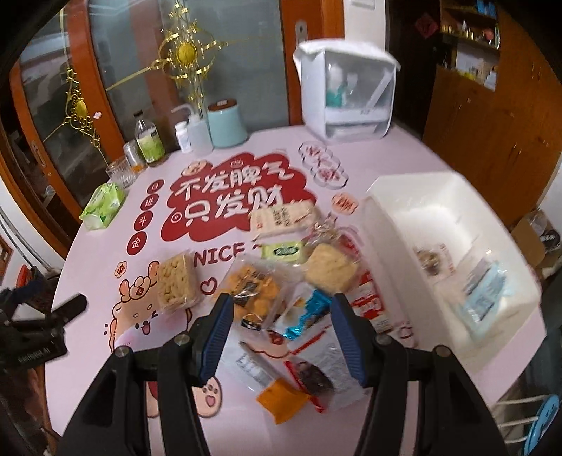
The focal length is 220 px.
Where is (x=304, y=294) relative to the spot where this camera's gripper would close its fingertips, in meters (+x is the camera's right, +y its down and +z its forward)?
(0.030, 0.034, 0.149)

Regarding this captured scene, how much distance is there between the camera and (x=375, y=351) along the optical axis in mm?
72

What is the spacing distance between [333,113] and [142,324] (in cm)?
61.1

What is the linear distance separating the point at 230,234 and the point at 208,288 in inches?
4.30

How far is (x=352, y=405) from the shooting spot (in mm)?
194

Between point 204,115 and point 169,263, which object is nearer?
point 169,263

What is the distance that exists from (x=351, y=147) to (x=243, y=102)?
37.7 cm

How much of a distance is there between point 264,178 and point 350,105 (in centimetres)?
32.2

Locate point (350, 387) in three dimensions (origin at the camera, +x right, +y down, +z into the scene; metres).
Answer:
(0.070, 0.147, 0.172)

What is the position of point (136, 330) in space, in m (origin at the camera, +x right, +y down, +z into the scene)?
(-0.233, 0.143, 0.267)

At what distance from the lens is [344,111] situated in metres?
0.462

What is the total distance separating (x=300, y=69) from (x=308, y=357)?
0.665m

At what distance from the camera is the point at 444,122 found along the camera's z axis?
1.338 metres

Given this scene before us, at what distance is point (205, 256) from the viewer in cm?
34.7

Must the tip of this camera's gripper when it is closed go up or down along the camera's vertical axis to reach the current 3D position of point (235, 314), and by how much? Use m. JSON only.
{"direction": "down", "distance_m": 0.050}

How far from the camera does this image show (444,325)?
16.4 centimetres

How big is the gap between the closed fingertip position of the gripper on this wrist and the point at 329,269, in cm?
16.1

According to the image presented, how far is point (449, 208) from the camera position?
14.07 inches

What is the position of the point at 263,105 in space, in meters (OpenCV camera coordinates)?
(-0.059, -0.455, 0.613)

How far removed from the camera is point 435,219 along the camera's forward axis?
356 millimetres

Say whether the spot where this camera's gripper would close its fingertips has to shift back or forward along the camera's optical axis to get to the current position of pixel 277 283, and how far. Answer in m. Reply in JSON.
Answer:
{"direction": "forward", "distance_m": 0.139}

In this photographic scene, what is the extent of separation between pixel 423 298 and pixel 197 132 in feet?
2.099

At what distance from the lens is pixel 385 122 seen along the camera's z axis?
0.530m

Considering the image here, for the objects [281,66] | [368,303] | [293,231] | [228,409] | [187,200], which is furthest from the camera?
[281,66]

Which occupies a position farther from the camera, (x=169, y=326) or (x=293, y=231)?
(x=293, y=231)

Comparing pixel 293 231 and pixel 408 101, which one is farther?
pixel 408 101

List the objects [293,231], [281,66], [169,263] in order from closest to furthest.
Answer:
1. [169,263]
2. [293,231]
3. [281,66]
